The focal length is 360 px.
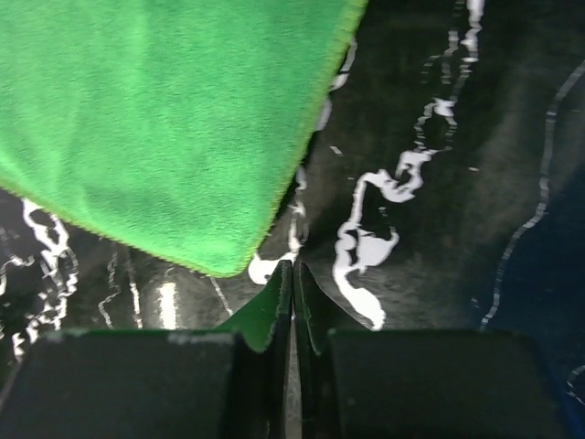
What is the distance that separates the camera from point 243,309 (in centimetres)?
9.5

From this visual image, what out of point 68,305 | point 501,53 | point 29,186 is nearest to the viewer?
point 501,53

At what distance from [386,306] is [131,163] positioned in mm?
129

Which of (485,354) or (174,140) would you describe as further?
(174,140)

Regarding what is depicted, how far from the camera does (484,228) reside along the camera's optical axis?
13.3 centimetres

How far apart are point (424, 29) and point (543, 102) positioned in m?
0.04

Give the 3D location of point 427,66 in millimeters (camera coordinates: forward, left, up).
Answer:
(116, -43, 51)

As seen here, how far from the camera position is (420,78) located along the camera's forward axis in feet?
0.39

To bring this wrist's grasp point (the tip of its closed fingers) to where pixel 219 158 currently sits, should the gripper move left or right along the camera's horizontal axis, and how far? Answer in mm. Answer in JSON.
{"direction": "left", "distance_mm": 29}

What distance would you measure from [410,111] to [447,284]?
7.2cm

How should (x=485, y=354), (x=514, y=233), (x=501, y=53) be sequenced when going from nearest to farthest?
(x=485, y=354) < (x=501, y=53) < (x=514, y=233)

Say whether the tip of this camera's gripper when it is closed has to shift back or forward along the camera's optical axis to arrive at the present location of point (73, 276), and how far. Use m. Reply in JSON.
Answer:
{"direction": "forward", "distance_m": 0.054}

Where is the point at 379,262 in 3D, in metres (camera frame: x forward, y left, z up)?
(0.150, -0.035, -0.016)

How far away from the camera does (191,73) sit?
134 mm

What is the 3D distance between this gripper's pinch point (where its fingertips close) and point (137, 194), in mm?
78

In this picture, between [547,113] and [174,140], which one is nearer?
[547,113]

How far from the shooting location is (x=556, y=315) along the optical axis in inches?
5.50

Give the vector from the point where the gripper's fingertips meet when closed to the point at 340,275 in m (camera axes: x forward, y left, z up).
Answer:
(0.008, -0.021, -0.004)

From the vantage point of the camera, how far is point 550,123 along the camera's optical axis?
0.11m

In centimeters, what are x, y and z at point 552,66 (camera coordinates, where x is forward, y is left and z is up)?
(10.8, -7.8, 4.8)

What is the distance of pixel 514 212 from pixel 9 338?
1.033 feet

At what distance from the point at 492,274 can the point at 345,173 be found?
0.07 meters

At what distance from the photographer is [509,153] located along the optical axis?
12.1cm

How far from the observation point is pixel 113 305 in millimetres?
204

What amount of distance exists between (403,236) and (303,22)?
0.282 ft

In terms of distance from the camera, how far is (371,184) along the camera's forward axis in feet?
0.45

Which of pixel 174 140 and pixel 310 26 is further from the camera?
pixel 174 140
